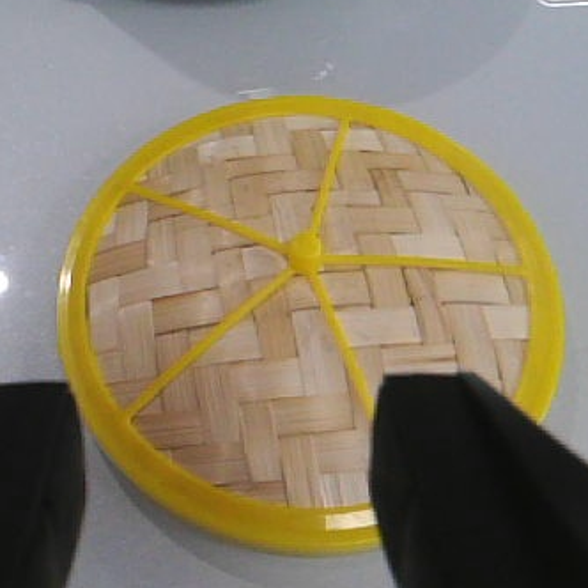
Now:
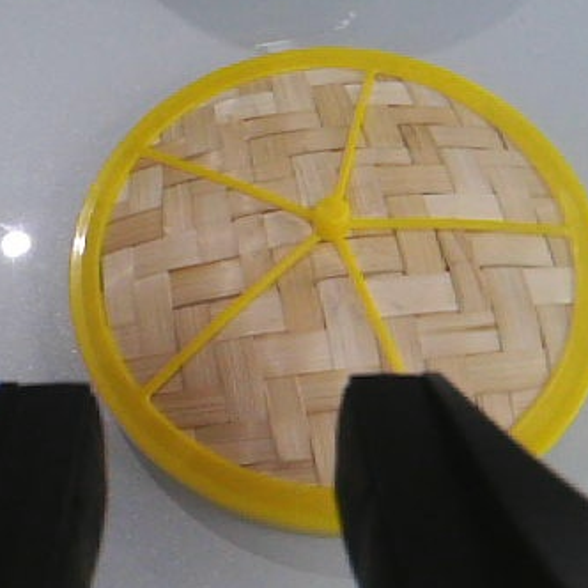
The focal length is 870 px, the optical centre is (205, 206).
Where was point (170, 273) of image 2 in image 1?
[153, 302]
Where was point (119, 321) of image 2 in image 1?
[103, 347]
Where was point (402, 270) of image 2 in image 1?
[370, 303]
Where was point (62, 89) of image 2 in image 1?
[54, 127]
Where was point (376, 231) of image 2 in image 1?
[347, 266]
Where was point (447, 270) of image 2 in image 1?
[411, 304]
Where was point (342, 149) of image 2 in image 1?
[317, 190]
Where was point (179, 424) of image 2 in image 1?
[157, 444]
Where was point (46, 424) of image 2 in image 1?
on the gripper
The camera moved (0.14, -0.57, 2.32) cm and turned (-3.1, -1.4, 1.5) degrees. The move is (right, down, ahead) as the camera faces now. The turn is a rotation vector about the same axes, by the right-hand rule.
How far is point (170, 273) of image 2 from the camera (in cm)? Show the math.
Same point in image 1: (153, 302)
Lens distortion: small
Corrected for the turn = (153, 302) rotated by (3.1, 1.4, -1.5) degrees = (176, 256)
Parallax in y = 256 − 273 = -17 px
Pixels from centre = 256 − 206 = 50 px
Depth = (focal length × move down − pixels from centre × move ahead) ÷ parallax = (870 × (-0.57) − 50 × 2.32) ÷ (-17) = (-495.9 − 116) ÷ (-17) = -611.9 ÷ (-17) = 36.0 cm
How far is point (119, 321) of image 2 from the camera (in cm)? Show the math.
Same point in image 1: (103, 347)
Lens distortion: small
Corrected for the turn = (103, 347) rotated by (3.1, 1.4, -1.5) degrees = (128, 301)
Parallax in y = 301 − 321 = -20 px
Pixels from centre = 301 − 206 = 95 px
Depth = (focal length × move down − pixels from centre × move ahead) ÷ parallax = (870 × (-0.57) − 95 × 2.32) ÷ (-20) = (-495.9 − 220.4) ÷ (-20) = -716.3 ÷ (-20) = 35.8 cm
